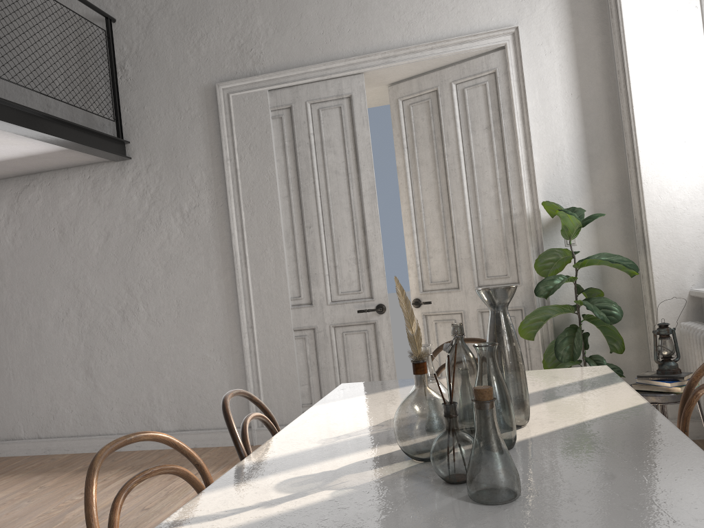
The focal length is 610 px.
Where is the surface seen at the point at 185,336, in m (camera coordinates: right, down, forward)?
(-1.38, 0.56, 5.05)

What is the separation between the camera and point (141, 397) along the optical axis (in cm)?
515

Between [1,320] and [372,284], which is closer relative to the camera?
[372,284]

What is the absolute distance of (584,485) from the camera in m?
1.18

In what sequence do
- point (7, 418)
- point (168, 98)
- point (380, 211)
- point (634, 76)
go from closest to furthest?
point (634, 76) < point (168, 98) < point (7, 418) < point (380, 211)

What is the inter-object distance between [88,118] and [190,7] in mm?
1292

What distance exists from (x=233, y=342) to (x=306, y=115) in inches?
75.3

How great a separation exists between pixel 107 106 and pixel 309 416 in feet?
13.6

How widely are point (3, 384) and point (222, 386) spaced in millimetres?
2123

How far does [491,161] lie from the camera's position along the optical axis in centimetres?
460

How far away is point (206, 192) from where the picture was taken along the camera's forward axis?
16.4 feet

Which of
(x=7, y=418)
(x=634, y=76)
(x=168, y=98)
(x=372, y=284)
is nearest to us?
(x=634, y=76)

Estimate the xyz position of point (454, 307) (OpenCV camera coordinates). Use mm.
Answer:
(811, 303, 4810)

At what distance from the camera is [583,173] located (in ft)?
14.2

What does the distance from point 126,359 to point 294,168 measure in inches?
85.0

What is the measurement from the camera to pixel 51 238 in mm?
5340

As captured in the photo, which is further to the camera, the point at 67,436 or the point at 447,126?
the point at 67,436

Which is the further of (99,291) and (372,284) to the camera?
(99,291)

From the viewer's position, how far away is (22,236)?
541 centimetres

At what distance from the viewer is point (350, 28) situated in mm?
4719

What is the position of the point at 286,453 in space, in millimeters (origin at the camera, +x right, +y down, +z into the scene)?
(-177, 497, 1645)

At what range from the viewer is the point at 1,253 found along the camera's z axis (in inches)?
215

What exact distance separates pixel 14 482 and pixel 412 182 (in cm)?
381
